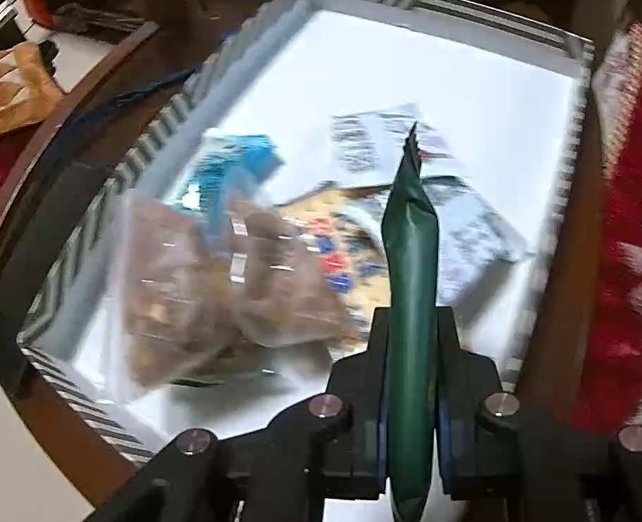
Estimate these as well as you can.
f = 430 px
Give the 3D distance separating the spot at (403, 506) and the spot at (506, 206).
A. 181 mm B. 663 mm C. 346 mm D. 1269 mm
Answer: A. 181 mm
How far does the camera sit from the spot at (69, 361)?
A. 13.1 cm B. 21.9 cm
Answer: B. 21.9 cm
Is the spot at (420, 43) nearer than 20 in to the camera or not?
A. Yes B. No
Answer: A. Yes
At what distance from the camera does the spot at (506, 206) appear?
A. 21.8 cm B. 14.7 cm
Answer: A. 21.8 cm
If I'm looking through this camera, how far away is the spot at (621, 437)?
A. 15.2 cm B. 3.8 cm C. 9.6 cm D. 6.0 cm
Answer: D. 6.0 cm
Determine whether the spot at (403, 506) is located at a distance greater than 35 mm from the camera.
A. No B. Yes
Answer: B. Yes
